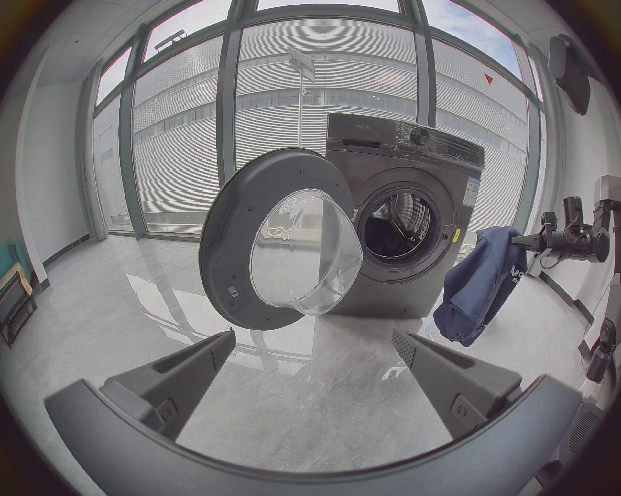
1. Give the 3D distance separating point 342,135 and point 417,276.
Around 61.0 cm
2. Which one is less deep in the scene, point 386,185 or point 270,279?
Point 270,279
3. Check whether point 266,345 lies at a greater depth than point 164,186.
No
